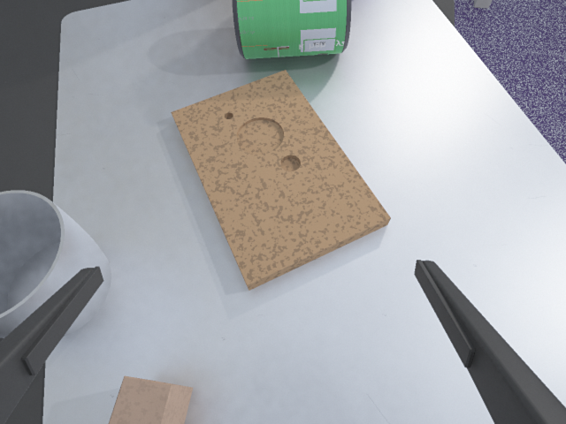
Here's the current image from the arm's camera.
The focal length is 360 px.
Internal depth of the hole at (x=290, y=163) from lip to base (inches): 0.2
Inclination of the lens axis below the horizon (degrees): 62
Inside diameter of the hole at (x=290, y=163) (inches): 0.7
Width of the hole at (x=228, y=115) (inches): 0.3
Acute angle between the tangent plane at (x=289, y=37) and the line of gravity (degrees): 4
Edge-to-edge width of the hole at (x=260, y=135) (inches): 1.7
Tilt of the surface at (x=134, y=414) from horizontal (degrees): 0
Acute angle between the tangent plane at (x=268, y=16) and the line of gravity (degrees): 35
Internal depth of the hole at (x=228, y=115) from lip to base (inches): 0.2
